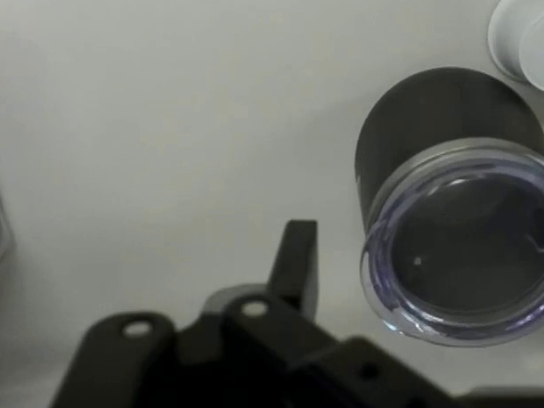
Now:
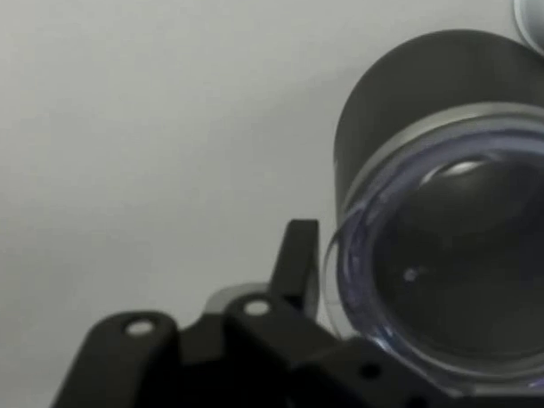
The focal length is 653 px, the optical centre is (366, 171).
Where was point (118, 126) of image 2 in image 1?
[181, 150]
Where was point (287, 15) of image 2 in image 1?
[310, 58]
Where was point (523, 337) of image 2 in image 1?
[499, 296]
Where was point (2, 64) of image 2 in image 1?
[88, 108]
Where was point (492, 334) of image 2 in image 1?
[478, 295]
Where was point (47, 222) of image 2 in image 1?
[126, 229]
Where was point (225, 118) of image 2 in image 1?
[265, 140]
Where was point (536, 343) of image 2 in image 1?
[509, 300]
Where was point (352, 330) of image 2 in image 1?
[380, 299]
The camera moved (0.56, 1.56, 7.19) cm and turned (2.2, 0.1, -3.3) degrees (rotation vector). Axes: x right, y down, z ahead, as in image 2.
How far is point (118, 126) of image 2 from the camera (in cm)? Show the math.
Match in image 1: (181, 150)
Lens distortion: small
Without the rotation = (181, 150) rotated by (-2.2, -0.1, 3.3) degrees = (181, 164)
Shift in x = 181 − 118 = 63 px
Pixels from centre = 181 − 366 = -185 px
Depth = (focal length × move right − pixels from centre × move ahead) / shift = (653 × 0.56 − (-185) × 7.19) / 63 = (365.68 − (-1330.15)) / 63 = 1695.83 / 63 = 26.9 cm
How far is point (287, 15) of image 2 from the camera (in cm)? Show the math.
Match in image 1: (310, 58)
Lens distortion: small
Without the rotation = (310, 58) rotated by (-2.2, -0.1, 3.3) degrees = (315, 81)
Shift in y = 81 − 15 = 66 px
Pixels from centre = 81 − 171 = -90 px
Depth = (focal length × move down − pixels from centre × move ahead) / shift = (653 × 1.56 − (-90) × 7.19) / 66 = (1018.68 − (-647.1)) / 66 = 1665.78 / 66 = 25.2 cm
